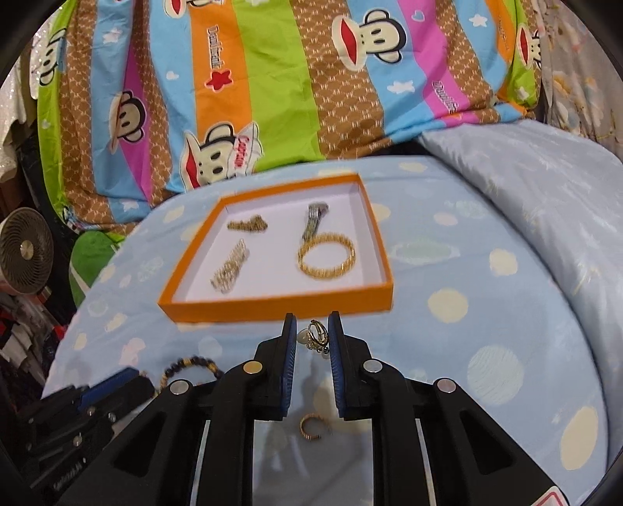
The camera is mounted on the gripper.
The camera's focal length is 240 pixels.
Checking: how far is the surface at (124, 342) from my camera right now? Tell me briefly. Answer: It's roughly 8.0 inches from the lens.
Looking at this photo, is the watch near (314, 220) or the gold pearl earring near (317, 337) farther from where the picture was taken? Tell me briefly. Answer: I think the watch.
Depth reading at the striped monkey-print blanket near (273, 97)? Tell me briefly. Answer: Depth: 17.8 inches.
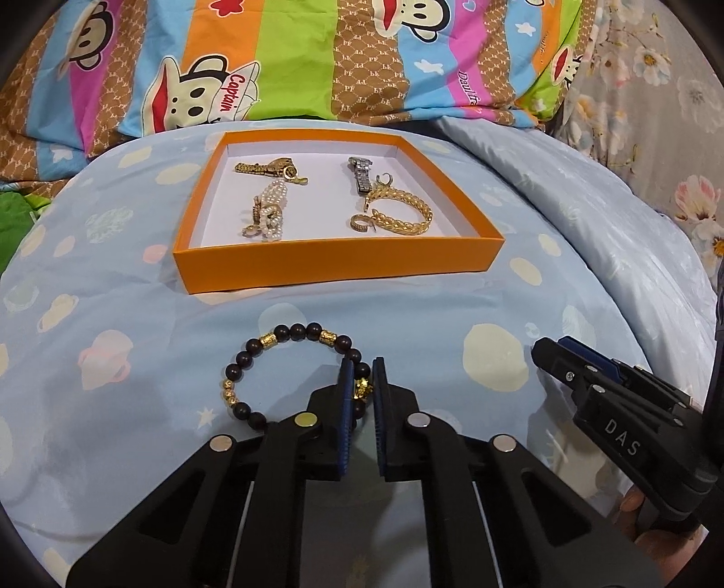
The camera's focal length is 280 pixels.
Checking: how far is the surface at (542, 100) from my camera right now? Tell me briefly. Answer: It's roughly 25.3 inches from the lens.
Looking at this photo, is the surface at (587, 264) or the surface at (488, 343) farther from where the picture was taken? Tell me briefly. Answer: I think the surface at (587, 264).
Depth reading at the surface at (447, 220)? Tell me briefly. Answer: Depth: 9.3 inches.
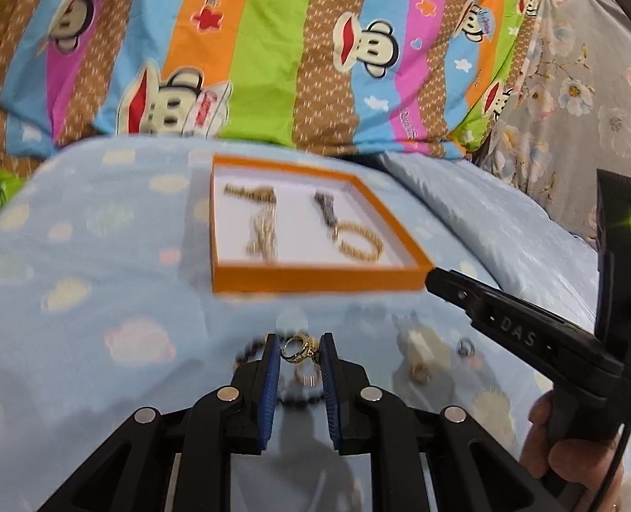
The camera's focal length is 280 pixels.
Checking: how far is the orange tray near (317, 280) from my camera right now? Tell me briefly. Answer: It's roughly 8.4 inches from the lens.
Looking at this photo, is the surface at (372, 211) or the surface at (389, 45) farther from where the picture was taken? Tell me briefly. Answer: I think the surface at (389, 45).
Depth reading at the surface at (83, 137)? Tell me briefly. Answer: Depth: 13.7 inches.
